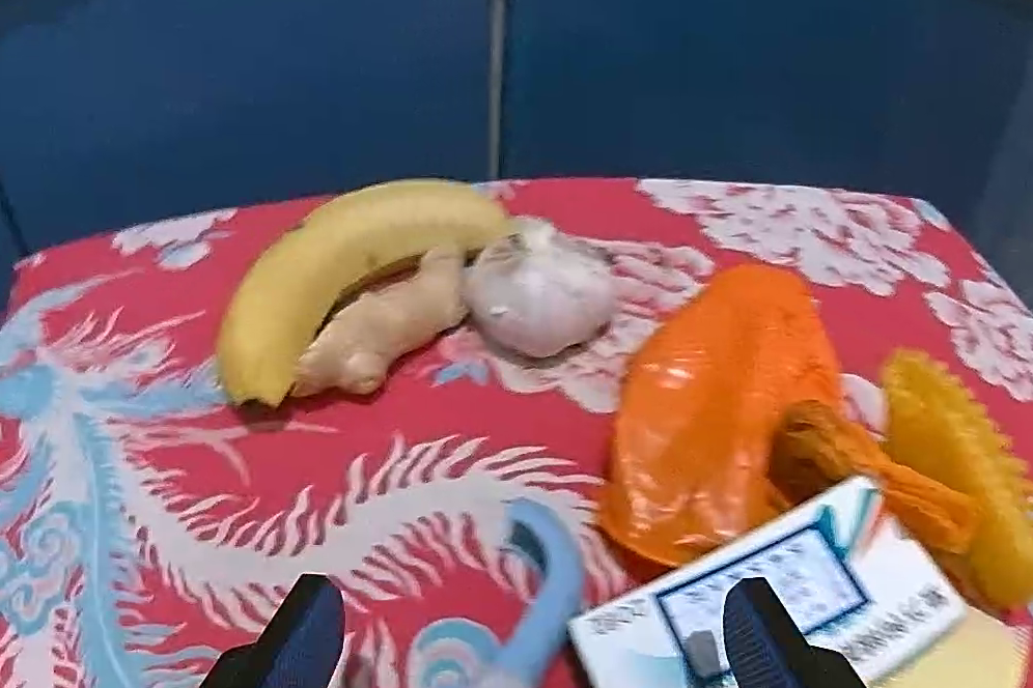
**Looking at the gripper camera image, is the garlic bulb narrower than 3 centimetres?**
No

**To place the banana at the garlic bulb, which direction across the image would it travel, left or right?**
Right

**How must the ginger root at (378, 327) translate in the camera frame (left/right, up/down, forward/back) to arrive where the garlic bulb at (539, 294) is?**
6 centimetres to the right, 1 centimetre up, 0 centimetres forward

